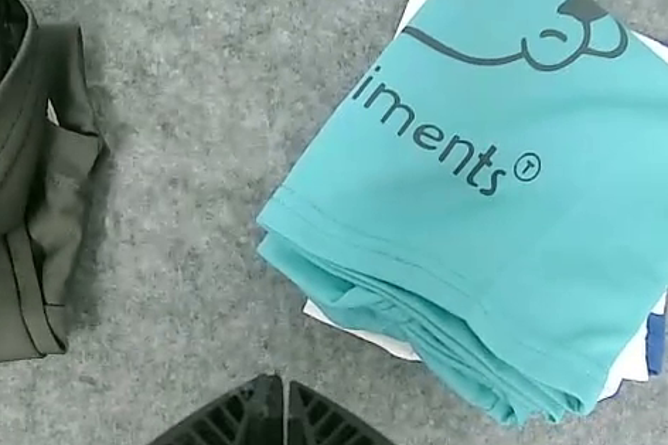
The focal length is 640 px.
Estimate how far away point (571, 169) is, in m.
0.257
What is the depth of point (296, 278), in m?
0.253
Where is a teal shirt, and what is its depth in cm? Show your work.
Position in the image: (568, 235)
Edge pixels: (417, 360), (623, 26)
Apparent size = √((623 − 417)² + (360 − 26)²) = 392 px
True size ≈ 16.0 cm
Distance = focal length × true size ÷ apparent size = 640 × 16.0 ÷ 392 = 26.1 cm
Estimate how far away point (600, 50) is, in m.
0.260
